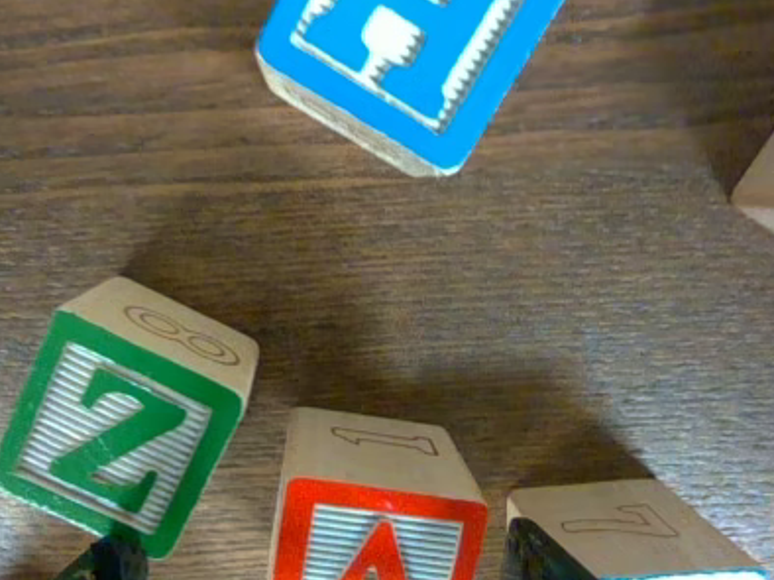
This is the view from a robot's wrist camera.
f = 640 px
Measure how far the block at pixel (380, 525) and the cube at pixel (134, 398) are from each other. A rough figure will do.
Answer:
4 cm
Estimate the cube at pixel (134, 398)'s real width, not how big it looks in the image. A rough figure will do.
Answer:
3 cm
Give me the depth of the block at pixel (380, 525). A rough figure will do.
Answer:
9 cm
